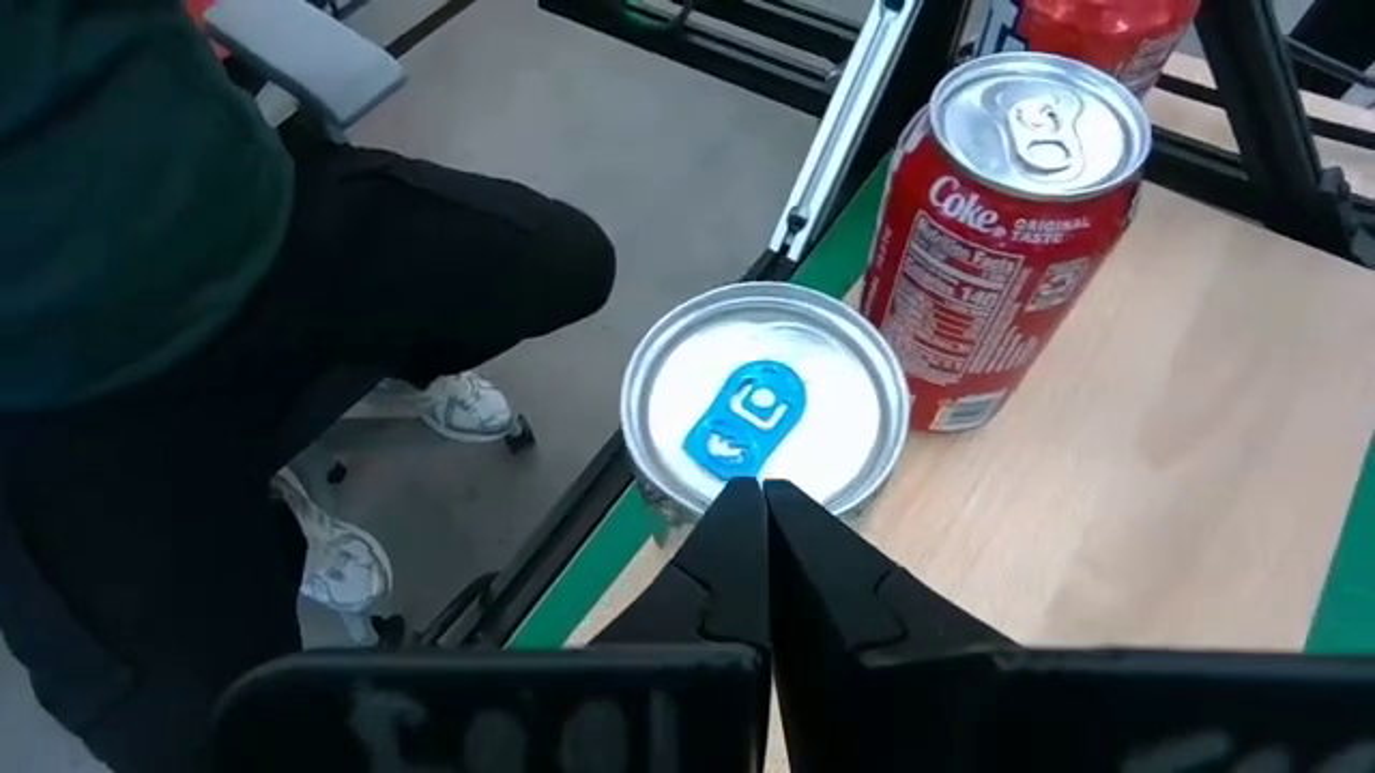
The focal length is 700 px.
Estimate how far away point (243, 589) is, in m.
0.622
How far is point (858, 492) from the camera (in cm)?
12.2
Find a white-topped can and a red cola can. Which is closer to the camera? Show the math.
White-topped can: pixel (765, 398), depth ≈ 13.2 cm
Red cola can: pixel (1019, 157), depth ≈ 16.8 cm
Depths: 13.2 < 16.8
Closer to the camera: white-topped can
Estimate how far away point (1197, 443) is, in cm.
25.9
